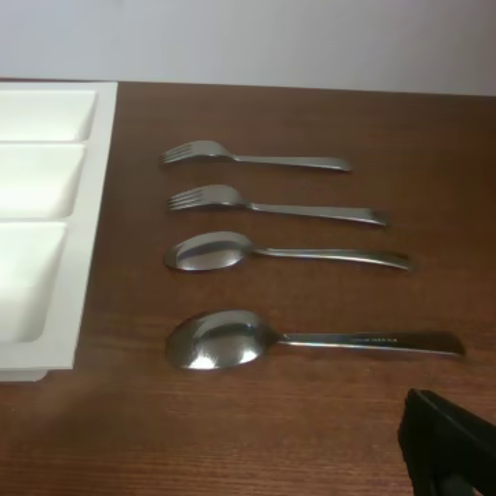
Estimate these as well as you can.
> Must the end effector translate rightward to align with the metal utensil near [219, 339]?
Yes.
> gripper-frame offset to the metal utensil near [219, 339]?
Right: 2.1 cm; down: 9.5 cm; forward: 15.5 cm.
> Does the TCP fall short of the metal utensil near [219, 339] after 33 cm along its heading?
No.
